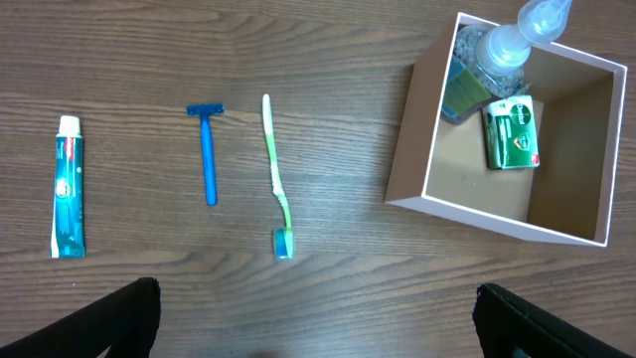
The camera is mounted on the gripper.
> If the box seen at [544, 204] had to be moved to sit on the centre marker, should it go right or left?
left
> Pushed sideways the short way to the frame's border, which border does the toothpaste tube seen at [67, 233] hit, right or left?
left
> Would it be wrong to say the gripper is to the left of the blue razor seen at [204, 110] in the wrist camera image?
yes
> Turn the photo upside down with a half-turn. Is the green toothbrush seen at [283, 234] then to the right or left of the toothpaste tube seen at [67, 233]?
left
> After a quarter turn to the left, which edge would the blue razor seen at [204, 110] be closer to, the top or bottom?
bottom
